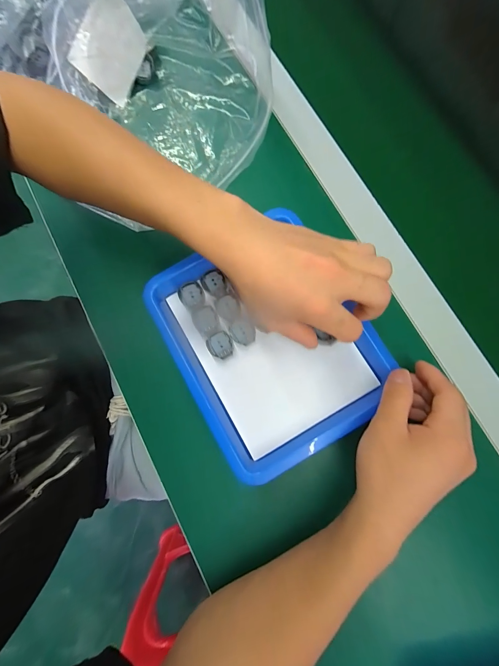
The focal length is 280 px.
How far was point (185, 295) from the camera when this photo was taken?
0.287m

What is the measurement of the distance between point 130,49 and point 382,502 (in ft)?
1.603

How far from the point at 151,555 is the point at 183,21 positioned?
125.1 centimetres

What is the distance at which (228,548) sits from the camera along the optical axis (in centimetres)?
25.2

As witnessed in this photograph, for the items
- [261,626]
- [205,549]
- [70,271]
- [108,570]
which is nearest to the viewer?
[261,626]

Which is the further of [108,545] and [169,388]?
[108,545]

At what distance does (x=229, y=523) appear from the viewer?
0.866 ft

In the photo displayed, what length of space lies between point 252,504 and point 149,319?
0.239 metres

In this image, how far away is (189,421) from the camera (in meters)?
0.330

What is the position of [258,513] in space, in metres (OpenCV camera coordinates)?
(0.009, 0.172, 0.266)

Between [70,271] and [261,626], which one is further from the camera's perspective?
[70,271]

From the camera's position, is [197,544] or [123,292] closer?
[197,544]

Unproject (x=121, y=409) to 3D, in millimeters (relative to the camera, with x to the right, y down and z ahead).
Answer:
(-176, 106, 383)

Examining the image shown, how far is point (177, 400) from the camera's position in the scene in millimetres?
338

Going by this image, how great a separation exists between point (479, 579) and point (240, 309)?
1.140 feet

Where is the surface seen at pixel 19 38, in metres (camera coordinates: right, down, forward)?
(-0.251, -0.321, 0.302)

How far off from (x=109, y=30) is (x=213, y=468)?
46.3 cm

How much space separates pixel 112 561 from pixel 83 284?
102.4cm

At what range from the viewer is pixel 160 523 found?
0.949m

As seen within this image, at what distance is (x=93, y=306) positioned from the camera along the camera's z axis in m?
0.329

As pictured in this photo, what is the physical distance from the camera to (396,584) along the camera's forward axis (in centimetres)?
28.8

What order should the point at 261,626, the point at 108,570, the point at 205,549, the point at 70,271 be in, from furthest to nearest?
the point at 108,570 → the point at 70,271 → the point at 205,549 → the point at 261,626

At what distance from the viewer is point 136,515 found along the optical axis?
96.1 cm
